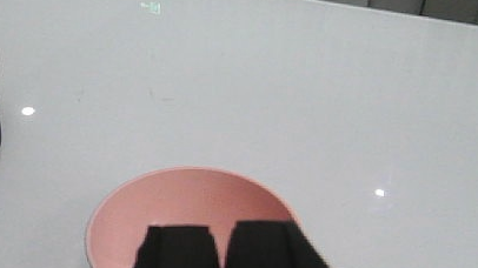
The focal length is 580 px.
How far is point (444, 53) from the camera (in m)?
0.77
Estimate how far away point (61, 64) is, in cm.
68.1
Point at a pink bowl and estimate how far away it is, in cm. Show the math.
Position in the image: (178, 212)
Edges: (86, 247), (276, 196)
Apparent size = √((276 − 86)² + (247 − 196)²) = 197 px
Physical size ≈ 13.6 cm
Depth = focal length × physical size / apparent size = 580 × 13.6 / 197 = 40.0 cm
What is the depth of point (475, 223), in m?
0.48
